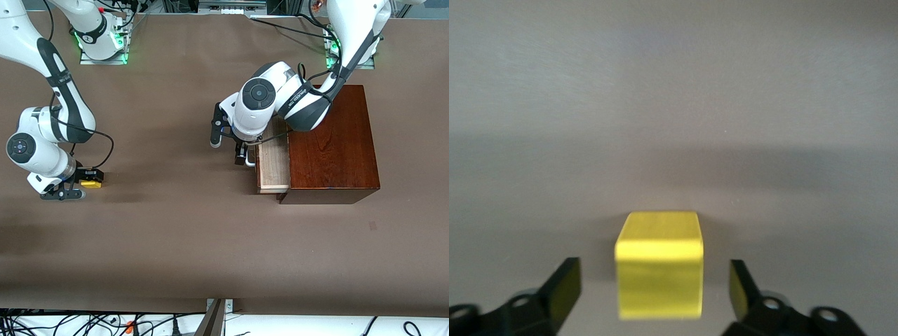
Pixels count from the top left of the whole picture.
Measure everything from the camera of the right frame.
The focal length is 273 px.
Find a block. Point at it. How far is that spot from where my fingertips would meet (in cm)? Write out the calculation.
Where the fingertips would meet: pixel (657, 267), depth: about 16.4 cm
Block: pixel (660, 263), depth: about 15.4 cm
Forward = object depth - fingertip depth = 15.4 - 16.4 = -1.0 cm
Right of the fingertips: about 0.2 cm
Down from the fingertips: about -0.6 cm
Distance = sqrt(forward^2 + right^2 + down^2) = sqrt((-1.0)^2 + 0.2^2 + (-0.6)^2) = 1.2 cm
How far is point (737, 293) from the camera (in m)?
0.131
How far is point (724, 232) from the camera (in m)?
0.204
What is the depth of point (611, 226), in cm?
20.3
